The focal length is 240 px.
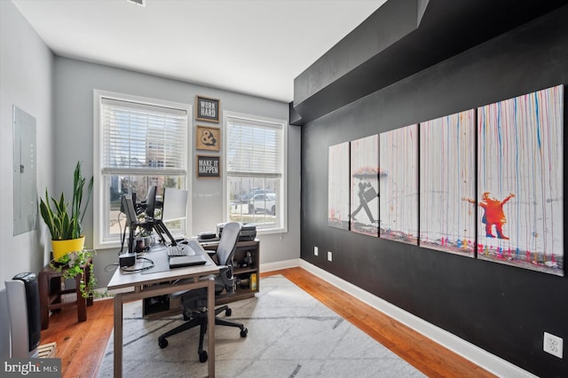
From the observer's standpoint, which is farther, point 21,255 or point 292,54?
point 292,54

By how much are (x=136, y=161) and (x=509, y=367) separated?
3948 millimetres

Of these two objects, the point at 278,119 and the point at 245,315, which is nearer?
the point at 245,315

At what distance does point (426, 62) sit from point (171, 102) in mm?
2898

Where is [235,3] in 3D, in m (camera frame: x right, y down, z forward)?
(-0.38, -1.47, 1.93)

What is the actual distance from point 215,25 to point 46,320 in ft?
10.3

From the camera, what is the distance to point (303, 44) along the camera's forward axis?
247cm

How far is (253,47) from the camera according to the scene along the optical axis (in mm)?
2514

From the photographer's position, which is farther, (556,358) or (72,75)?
(72,75)

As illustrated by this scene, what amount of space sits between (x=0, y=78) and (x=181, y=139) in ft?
5.50

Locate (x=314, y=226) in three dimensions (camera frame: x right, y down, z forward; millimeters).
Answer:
(479, 591, 3805)

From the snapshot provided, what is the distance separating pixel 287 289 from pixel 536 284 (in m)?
2.36

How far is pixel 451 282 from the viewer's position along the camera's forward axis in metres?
1.99

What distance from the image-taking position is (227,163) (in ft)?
11.8

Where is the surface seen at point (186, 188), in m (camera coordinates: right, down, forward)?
(-1.32, -0.01, 3.29)

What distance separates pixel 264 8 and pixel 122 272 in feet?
7.44

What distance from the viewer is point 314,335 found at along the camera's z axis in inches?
86.4

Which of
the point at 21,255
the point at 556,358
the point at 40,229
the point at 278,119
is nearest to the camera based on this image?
the point at 556,358

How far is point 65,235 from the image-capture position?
7.98ft

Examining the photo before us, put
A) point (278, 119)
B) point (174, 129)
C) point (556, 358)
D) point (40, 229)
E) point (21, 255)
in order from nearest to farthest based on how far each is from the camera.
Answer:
point (556, 358) < point (21, 255) < point (40, 229) < point (174, 129) < point (278, 119)

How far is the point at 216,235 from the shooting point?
314 cm

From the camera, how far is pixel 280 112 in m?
3.99

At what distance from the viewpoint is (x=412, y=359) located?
1882 mm
